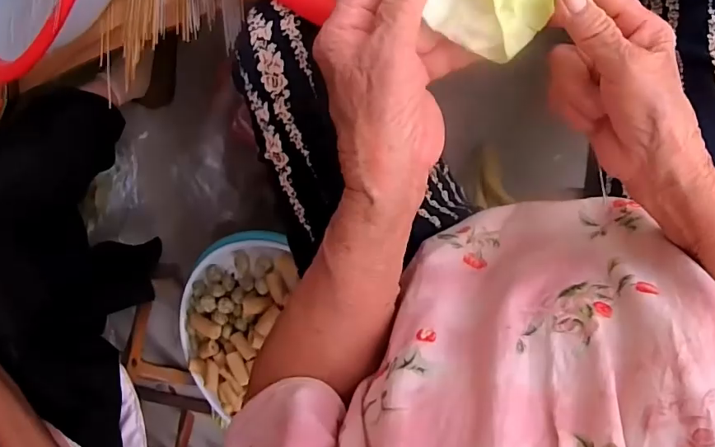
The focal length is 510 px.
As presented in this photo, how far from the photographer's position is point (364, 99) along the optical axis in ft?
0.769

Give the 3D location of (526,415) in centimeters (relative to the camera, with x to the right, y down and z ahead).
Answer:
(7.4, 9.2, 21.9)

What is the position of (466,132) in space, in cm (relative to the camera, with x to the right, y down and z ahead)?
(16.4, -13.7, 74.3)

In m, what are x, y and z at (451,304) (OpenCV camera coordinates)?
(0.054, 0.049, 0.297)

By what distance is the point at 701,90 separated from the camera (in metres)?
0.353

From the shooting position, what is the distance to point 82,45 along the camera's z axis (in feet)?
1.861

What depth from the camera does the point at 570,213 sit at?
0.353 meters

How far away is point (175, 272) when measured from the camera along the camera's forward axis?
3.197 ft

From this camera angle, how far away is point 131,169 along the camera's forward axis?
36.46 inches

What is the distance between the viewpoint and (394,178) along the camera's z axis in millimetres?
248

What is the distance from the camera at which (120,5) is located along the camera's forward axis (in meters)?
0.530

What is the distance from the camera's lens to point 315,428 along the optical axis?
247 millimetres
